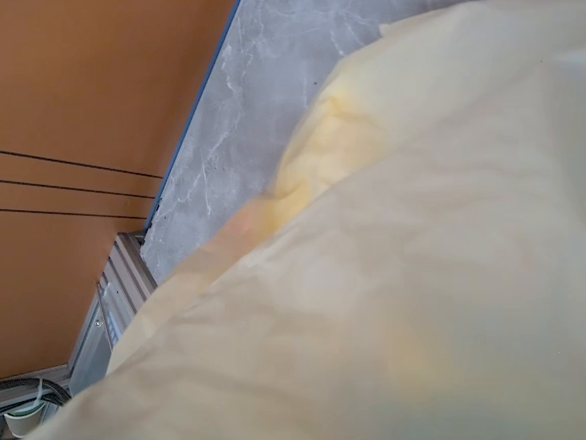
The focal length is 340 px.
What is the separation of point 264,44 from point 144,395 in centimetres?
32.7

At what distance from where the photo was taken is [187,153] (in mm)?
420

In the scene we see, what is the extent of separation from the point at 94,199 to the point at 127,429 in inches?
17.89

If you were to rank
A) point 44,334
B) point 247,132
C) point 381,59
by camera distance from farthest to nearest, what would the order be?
1. point 44,334
2. point 247,132
3. point 381,59

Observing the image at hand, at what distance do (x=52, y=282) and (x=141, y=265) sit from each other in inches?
5.53

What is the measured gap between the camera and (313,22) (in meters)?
0.319

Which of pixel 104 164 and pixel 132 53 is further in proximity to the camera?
pixel 104 164

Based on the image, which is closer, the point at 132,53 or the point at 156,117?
the point at 132,53

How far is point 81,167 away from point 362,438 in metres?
0.451

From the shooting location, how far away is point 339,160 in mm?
209

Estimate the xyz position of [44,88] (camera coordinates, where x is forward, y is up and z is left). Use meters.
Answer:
(0.336, 0.135, 0.275)

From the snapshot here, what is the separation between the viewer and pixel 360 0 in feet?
0.959

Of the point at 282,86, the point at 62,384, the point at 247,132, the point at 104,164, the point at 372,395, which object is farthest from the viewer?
the point at 62,384

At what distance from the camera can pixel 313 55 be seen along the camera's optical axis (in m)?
0.317

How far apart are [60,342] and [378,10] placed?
25.60 inches

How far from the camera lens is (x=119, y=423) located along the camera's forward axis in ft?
0.233

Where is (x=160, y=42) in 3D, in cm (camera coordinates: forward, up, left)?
(39.6, 20.7, 16.6)

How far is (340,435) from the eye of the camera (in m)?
0.133

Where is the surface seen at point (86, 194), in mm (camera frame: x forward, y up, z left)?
(439, 33, 286)

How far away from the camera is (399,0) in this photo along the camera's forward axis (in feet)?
0.900

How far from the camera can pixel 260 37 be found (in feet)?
1.169

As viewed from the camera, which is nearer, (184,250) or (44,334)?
(184,250)

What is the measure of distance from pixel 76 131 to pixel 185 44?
0.568 feet
